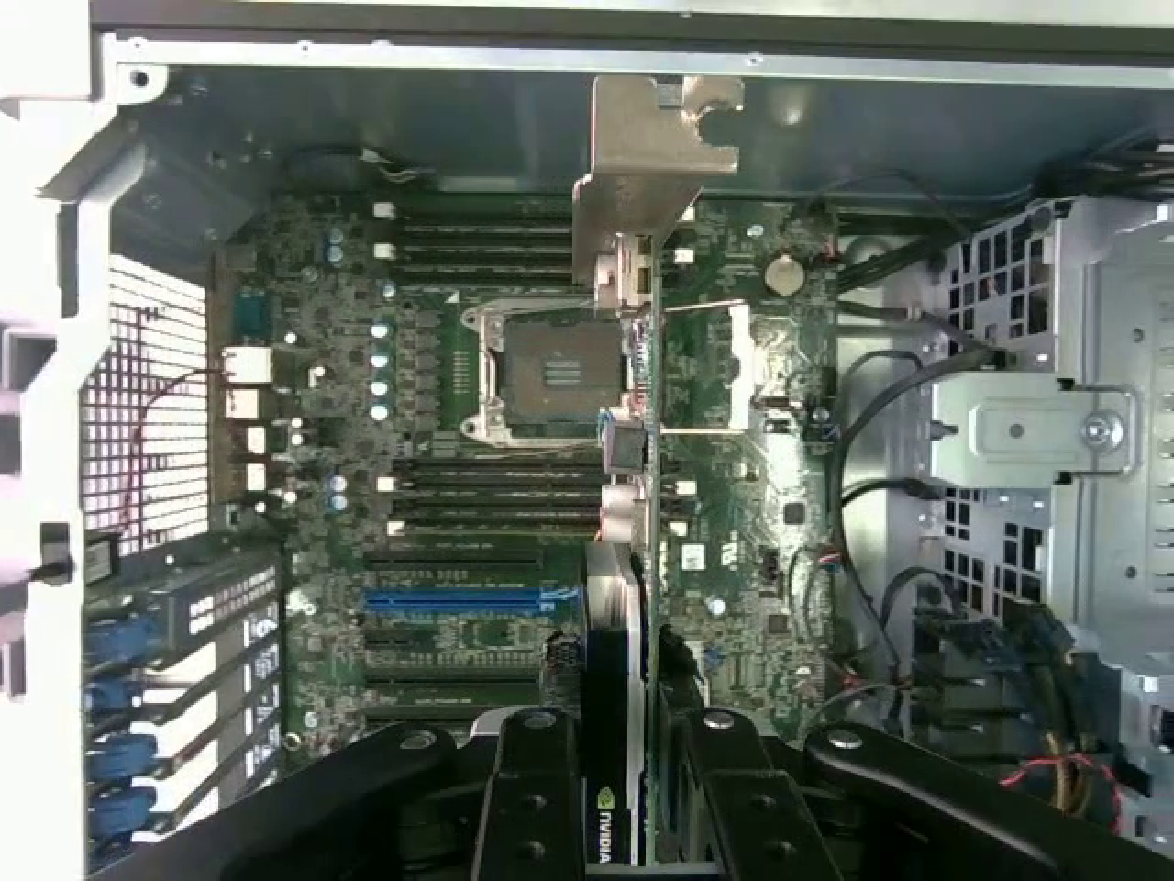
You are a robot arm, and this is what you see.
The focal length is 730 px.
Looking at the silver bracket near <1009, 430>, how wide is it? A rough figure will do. 5 cm
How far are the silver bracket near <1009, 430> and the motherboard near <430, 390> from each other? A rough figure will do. 26 cm
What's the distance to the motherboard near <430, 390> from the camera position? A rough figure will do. 37 cm
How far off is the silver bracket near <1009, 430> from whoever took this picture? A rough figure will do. 30 cm
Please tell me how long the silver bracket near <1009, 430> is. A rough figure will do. 9 cm
